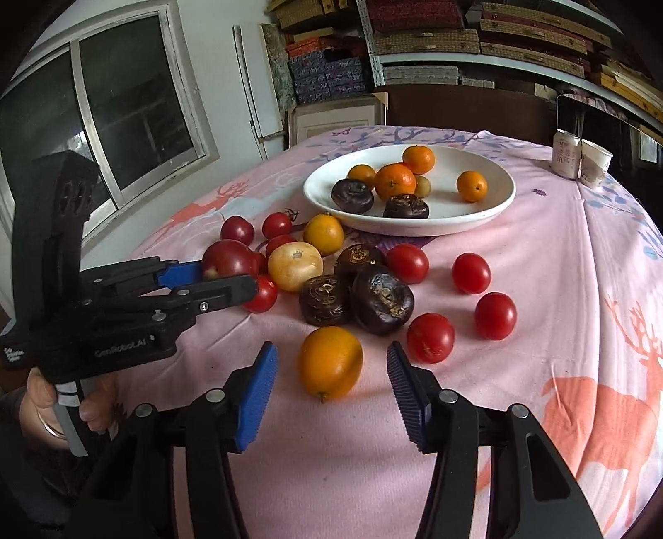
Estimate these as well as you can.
Of point [413, 74] and point [216, 360], the one with the larger depth is point [413, 74].
Checking point [353, 417] against point [255, 152], the farther from the camera turns out to be point [255, 152].
Relative to the camera, point [504, 202] sits at a depth of 18.9 centimetres.
